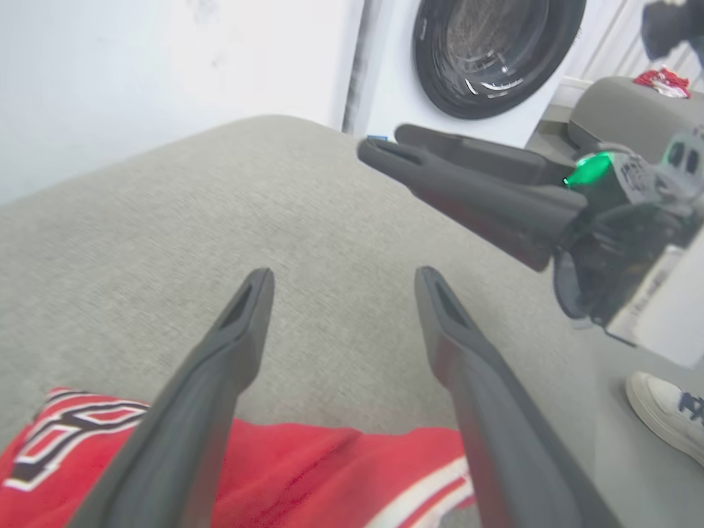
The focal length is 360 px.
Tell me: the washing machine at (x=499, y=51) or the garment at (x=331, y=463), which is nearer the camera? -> the garment
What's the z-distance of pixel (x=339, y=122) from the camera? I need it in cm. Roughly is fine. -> 111 cm
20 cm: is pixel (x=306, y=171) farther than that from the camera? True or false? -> true
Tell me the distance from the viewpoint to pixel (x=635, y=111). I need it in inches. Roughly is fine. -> 54 in
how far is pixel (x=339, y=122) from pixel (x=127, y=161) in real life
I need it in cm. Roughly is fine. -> 83 cm
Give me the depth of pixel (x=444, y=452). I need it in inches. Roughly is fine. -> 6 in
